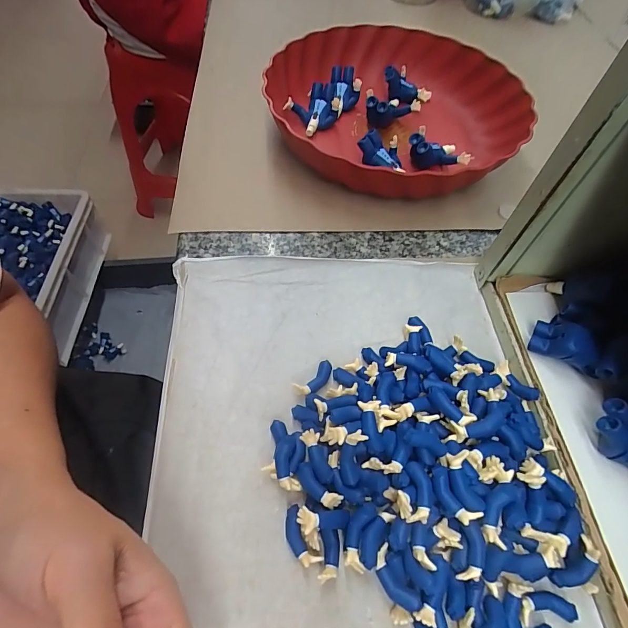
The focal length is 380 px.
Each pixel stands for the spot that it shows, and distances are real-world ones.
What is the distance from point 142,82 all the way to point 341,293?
997 mm

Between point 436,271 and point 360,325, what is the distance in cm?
8.0

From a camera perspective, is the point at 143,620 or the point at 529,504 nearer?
the point at 143,620

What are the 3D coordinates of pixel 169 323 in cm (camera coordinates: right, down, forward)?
(-38.9, 2.6, 100.9)

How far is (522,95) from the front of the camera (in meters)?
0.355

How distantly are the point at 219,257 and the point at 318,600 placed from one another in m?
0.225

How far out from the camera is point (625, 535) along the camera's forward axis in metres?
0.194

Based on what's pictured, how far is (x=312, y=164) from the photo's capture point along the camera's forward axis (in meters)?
0.324

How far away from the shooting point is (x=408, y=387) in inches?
9.11

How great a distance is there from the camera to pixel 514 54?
60.3 centimetres

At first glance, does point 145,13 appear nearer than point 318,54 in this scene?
No

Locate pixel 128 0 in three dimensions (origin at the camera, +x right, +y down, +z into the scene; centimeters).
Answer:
(-37.0, -62.3, 74.7)

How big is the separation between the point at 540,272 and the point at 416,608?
0.223 metres

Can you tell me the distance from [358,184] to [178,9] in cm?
71.2

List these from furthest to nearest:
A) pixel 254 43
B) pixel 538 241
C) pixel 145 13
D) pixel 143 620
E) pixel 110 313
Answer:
1. pixel 110 313
2. pixel 254 43
3. pixel 145 13
4. pixel 538 241
5. pixel 143 620

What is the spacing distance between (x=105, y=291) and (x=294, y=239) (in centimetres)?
99.1

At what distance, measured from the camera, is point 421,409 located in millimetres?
218

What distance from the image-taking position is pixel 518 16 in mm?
548

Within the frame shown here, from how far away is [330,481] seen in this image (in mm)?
199

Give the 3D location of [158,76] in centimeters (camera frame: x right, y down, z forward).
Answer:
(-37.9, -57.7, 91.2)

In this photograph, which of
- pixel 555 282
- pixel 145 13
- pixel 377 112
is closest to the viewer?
pixel 555 282

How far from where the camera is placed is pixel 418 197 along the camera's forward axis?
0.323m
